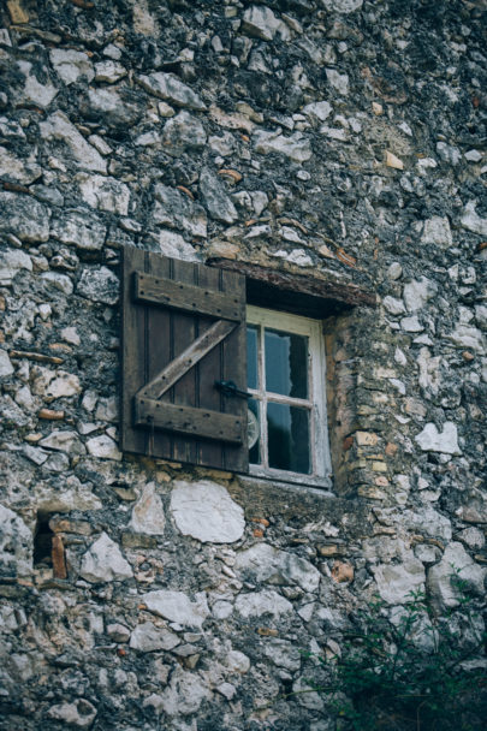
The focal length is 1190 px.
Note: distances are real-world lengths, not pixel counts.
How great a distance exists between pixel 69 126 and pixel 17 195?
1.67 ft

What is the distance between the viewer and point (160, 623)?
5492 millimetres

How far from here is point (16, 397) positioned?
5570mm

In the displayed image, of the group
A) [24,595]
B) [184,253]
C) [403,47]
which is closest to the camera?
[24,595]

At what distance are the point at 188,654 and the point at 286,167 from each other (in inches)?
111

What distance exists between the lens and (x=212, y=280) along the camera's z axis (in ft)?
20.4

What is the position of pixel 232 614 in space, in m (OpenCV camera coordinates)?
(-0.05, 1.19, 5.70)

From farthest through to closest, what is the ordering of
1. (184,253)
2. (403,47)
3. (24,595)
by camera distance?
(403,47) > (184,253) > (24,595)

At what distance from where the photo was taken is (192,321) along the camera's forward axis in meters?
6.09

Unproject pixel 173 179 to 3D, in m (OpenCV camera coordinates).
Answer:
(-0.37, -1.00, 6.38)

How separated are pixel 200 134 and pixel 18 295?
4.88 feet

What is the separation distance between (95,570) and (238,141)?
2593mm

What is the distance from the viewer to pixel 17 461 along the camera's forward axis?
545cm

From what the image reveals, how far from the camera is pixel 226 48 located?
6.79 metres

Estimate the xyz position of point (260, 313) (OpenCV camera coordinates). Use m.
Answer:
(0.10, -0.30, 6.74)

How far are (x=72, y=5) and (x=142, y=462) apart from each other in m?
2.51

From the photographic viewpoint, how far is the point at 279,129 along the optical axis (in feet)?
22.4

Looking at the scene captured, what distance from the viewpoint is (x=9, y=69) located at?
20.0 ft

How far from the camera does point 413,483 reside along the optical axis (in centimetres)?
654

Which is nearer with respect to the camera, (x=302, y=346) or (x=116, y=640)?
(x=116, y=640)

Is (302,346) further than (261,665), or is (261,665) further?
(302,346)

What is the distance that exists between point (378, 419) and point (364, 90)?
81.9 inches
